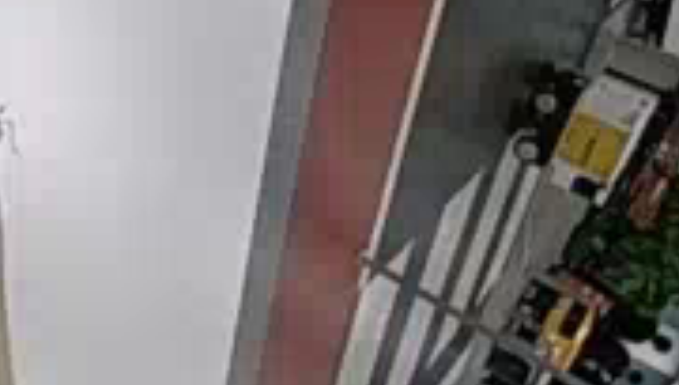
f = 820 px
> Determine whether the spot at (665, 50) is positioned at a distance of less than 30 feet from the camera.
Yes.
> what is distance of the spot at (439, 1) to the camera
Give it in feet.
Somewhere near 10.9 feet.
> Give me the difference in range between the spot at (548, 66) and the spot at (299, 266), the first being farther. Give it in feet.
The spot at (548, 66) is farther by 7.2 feet.
> Am I right that the spot at (514, 62) is closer to the camera than the spot at (318, 73), or not?
No.
> Compute the norm of the vector from the spot at (318, 73) to the spot at (299, 266). Give it in feet.
The distance is about 3.2 feet.
> Roughly how far is the spot at (514, 62) from the spot at (503, 28) in the actual scene (feet)?
roughly 1.6 feet
